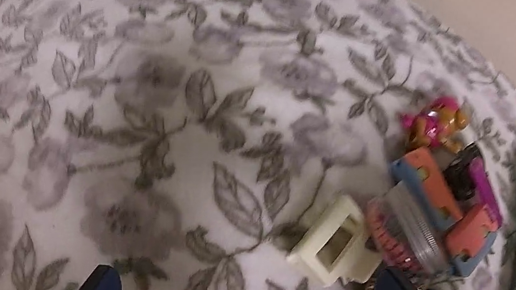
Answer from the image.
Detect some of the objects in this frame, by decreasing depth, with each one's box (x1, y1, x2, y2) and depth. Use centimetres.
- pink and orange toy: [401, 96, 469, 153]; 22.8 cm
- purple plastic object: [468, 158, 503, 227]; 20.2 cm
- clear round plastic container: [366, 182, 451, 284]; 15.8 cm

